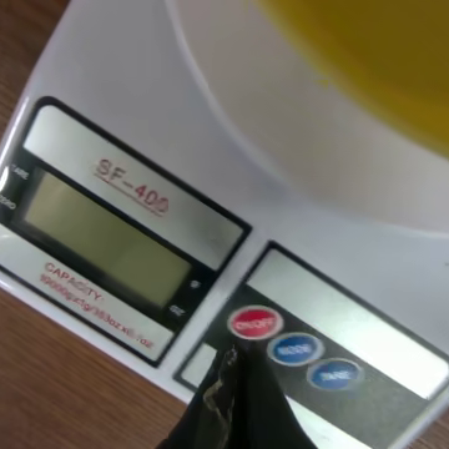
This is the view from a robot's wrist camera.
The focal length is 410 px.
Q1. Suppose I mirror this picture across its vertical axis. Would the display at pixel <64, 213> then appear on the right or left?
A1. right

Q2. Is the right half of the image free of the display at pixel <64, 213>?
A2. yes

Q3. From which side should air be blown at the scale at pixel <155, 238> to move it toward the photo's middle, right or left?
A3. left

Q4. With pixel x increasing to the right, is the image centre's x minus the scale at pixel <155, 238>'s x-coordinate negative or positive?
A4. positive

